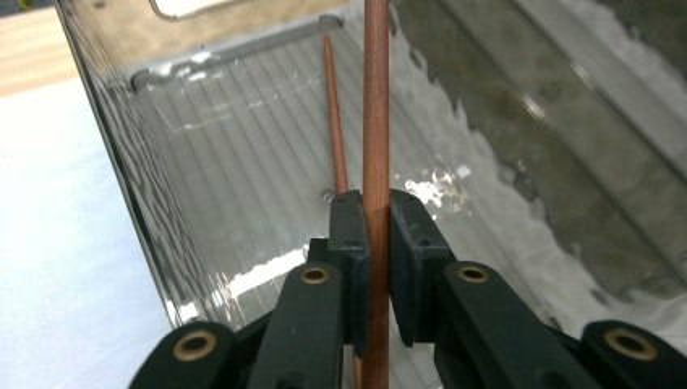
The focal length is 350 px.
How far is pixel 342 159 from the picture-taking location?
20.7 cm

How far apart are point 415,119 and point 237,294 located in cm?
14.6

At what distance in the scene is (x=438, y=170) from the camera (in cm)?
21.3

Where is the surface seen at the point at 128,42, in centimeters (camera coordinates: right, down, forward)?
(-12.8, -9.0, 20.8)

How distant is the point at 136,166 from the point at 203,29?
0.13 metres

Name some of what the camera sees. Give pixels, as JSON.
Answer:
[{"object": "chopstick", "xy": [375, 122]}]

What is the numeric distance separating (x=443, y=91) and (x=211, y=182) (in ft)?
0.46

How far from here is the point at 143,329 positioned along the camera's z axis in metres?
0.16

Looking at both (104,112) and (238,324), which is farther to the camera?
(238,324)

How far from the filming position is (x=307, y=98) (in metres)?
0.23

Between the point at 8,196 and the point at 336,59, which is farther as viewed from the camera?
the point at 336,59

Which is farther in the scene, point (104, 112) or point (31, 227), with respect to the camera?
point (31, 227)

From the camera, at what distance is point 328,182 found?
20.3 centimetres

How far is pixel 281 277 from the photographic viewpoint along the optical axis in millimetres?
178

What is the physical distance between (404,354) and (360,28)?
20.6 cm

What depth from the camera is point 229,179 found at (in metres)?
0.20

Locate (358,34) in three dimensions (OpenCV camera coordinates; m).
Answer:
(0.011, -0.111, 0.244)

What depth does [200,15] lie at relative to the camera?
0.21m
